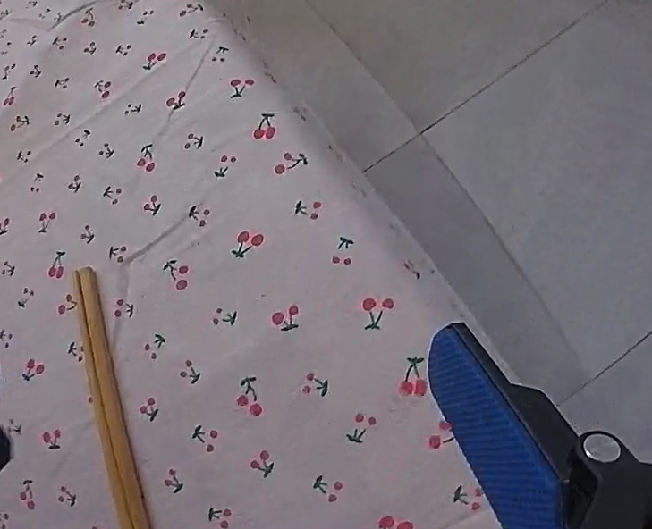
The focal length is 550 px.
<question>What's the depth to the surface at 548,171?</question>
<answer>50.8 cm</answer>
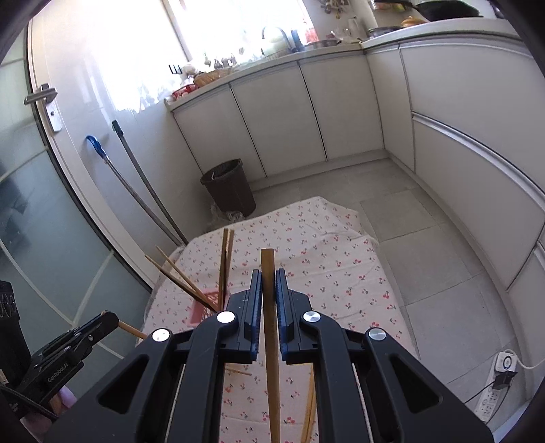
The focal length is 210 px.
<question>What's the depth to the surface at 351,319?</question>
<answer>33.2 cm</answer>
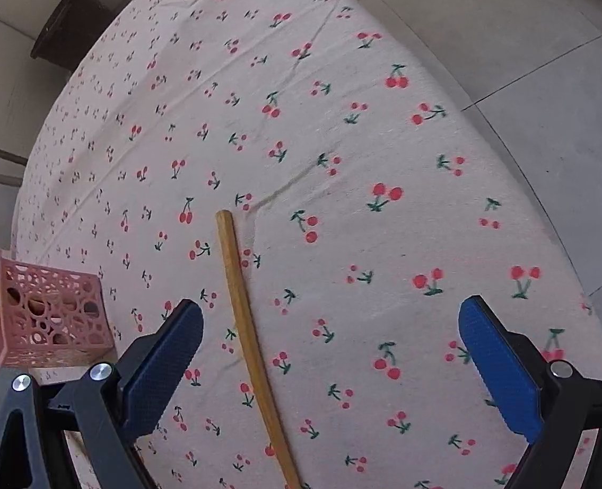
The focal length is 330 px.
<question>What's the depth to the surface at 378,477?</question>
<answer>13.3 cm</answer>
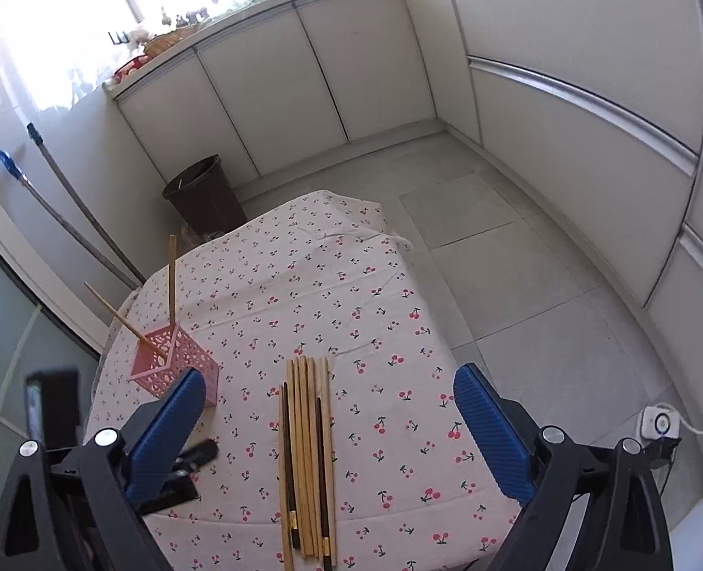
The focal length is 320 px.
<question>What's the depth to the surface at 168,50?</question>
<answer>79.6 cm</answer>
